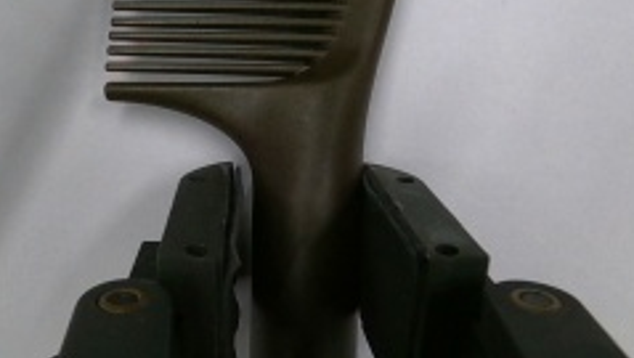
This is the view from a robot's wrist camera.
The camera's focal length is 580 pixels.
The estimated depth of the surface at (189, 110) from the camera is 8.9 cm.
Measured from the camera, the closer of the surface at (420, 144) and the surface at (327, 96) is the surface at (327, 96).
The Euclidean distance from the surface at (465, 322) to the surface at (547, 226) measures 4.9 cm.
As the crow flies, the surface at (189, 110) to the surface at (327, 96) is 2.1 cm.
